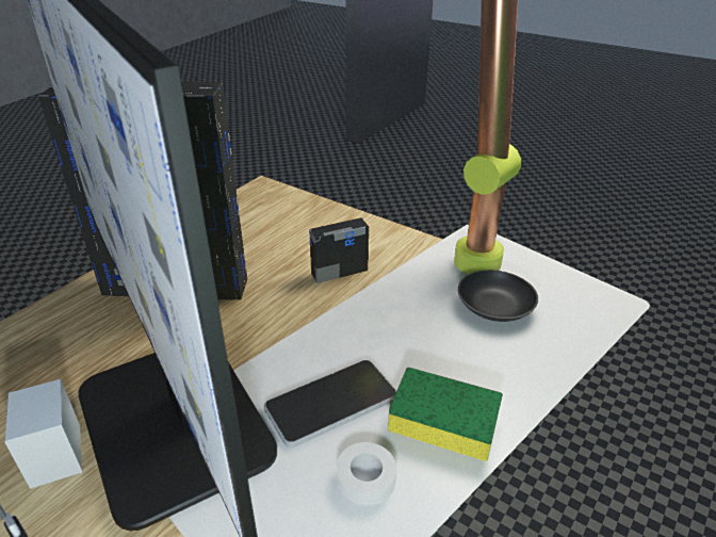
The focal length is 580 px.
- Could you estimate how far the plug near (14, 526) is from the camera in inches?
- It's about 8.9 in away.
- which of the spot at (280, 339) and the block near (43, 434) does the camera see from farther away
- Looks like the spot at (280, 339).
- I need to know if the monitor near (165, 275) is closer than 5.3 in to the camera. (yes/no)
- no
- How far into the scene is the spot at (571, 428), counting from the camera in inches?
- Roughly 62.0 in.
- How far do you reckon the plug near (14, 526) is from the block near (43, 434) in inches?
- Somewhere around 13.8 in.
